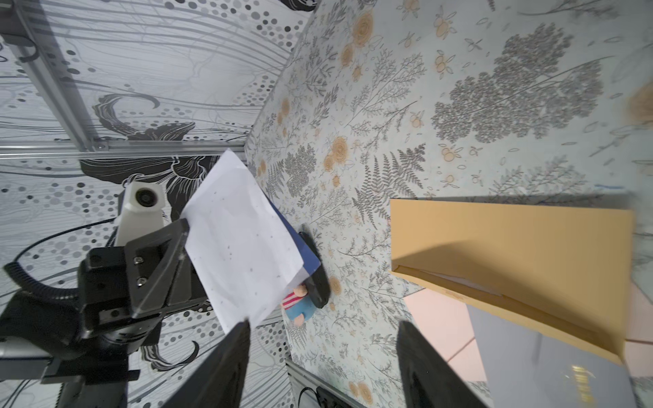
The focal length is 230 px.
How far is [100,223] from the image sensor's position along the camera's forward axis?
2.030 feet

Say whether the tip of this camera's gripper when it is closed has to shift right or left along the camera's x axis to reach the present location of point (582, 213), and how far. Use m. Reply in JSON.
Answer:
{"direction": "right", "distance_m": 0.206}

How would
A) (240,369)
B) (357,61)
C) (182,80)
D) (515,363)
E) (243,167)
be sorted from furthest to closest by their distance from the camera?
(182,80), (357,61), (515,363), (243,167), (240,369)

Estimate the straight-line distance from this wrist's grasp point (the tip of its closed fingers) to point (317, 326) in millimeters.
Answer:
537

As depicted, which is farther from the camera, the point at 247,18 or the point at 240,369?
the point at 247,18

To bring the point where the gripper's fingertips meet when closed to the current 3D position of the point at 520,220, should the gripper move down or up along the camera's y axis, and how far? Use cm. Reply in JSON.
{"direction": "up", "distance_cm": 3.6}

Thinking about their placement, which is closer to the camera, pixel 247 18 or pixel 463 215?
pixel 463 215

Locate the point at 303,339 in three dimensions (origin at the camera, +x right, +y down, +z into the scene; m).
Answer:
(-0.055, 0.358, 0.648)

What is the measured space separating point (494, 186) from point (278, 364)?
32.45 inches

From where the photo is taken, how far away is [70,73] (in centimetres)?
43.9

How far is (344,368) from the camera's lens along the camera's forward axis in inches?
20.02

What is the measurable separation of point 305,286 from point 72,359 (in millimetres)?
368

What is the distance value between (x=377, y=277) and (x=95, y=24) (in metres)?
0.612

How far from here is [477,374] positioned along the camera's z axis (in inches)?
10.81

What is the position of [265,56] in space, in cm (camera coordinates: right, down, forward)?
(-13.5, -31.8, 52.9)

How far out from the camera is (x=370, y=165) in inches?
14.44

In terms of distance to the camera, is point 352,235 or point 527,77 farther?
point 352,235

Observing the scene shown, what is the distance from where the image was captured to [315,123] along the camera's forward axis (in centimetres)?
46.8

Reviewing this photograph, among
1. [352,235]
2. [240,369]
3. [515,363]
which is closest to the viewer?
[240,369]

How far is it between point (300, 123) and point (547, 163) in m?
0.418

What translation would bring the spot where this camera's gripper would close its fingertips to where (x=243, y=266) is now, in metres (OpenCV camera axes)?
(-0.060, -0.008, 0.074)

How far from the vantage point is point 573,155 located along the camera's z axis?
0.622ft

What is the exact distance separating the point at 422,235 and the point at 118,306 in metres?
0.334

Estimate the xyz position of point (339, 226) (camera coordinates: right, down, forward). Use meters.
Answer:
(0.032, 0.041, 0.452)

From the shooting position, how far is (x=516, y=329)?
9.05 inches

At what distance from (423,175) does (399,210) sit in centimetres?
5.9

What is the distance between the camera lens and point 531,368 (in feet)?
0.740
